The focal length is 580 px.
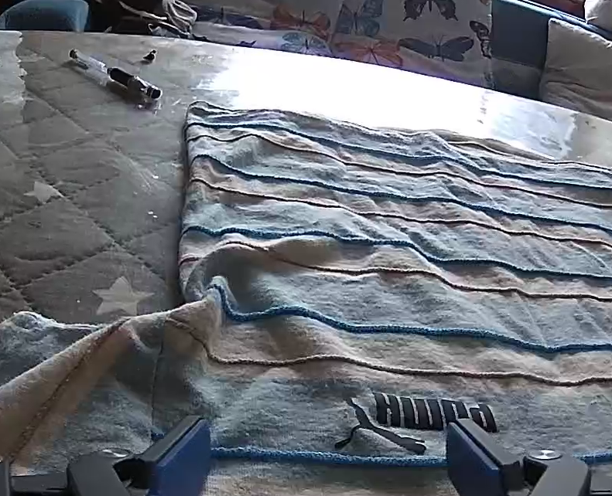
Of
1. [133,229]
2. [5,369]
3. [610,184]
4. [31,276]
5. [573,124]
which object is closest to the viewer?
[5,369]

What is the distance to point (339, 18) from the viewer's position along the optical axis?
6.034 ft

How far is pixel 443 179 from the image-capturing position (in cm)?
37.6

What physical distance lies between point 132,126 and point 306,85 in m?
0.195

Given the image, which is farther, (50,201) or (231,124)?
(231,124)

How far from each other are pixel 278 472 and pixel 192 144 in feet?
0.741

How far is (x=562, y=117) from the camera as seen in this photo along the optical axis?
62.2cm

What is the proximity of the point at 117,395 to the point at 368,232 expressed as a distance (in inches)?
6.49

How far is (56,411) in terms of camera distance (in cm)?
15.7

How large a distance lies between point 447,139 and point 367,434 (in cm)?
33.6

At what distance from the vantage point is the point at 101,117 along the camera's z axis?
14.87 inches

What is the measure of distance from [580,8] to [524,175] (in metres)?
2.382

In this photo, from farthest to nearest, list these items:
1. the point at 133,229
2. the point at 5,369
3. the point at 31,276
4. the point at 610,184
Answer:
the point at 610,184 → the point at 133,229 → the point at 31,276 → the point at 5,369

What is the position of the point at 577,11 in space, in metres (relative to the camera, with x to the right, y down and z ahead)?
(1.219, -1.105, 2.270)

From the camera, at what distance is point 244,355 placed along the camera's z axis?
204 mm

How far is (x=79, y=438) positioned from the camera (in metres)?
0.153

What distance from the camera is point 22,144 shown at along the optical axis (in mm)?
328

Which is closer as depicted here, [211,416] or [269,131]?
[211,416]

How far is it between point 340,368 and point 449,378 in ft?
0.145

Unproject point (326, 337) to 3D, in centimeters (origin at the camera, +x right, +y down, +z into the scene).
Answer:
(0.8, 3.3, 21.0)

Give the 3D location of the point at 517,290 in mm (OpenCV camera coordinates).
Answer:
(107, 20, 278)

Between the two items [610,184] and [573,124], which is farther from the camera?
[573,124]

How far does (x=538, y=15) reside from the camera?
199.3 cm
